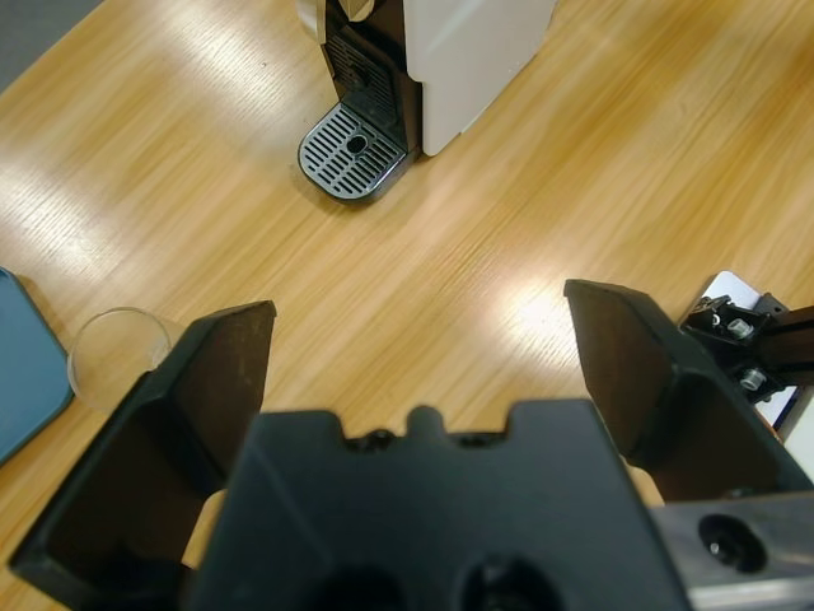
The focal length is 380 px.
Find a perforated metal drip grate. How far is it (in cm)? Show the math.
Pixel: (349, 158)
Edges: (313, 129), (380, 184)
Apparent size = sqrt((380 - 313)**2 + (184 - 129)**2) = 87 px
Physical size ~ 8.2 cm
Distance = focal length * physical size / apparent size = 380 * 8.2 / 87 = 35.8 cm
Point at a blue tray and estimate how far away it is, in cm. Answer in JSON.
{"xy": [34, 388], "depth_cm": 33.1}
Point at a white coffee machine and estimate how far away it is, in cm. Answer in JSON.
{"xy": [416, 66], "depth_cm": 24.7}
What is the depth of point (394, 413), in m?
0.330
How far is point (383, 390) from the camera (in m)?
0.333
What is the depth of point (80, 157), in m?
0.371
